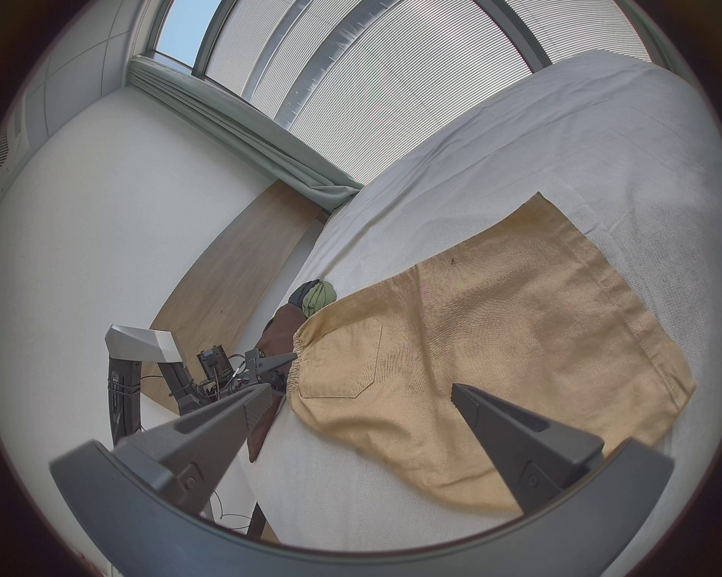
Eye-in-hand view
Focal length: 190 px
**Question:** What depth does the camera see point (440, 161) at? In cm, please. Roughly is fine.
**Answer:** 49 centimeters

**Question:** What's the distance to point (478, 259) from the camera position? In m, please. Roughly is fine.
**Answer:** 0.20 meters

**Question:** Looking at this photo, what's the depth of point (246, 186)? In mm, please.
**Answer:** 1101 millimeters

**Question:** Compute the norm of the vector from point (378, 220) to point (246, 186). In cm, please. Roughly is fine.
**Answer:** 109 centimeters

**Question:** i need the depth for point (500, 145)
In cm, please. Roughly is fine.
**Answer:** 30 centimeters

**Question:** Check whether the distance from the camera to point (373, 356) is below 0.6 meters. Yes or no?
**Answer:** yes

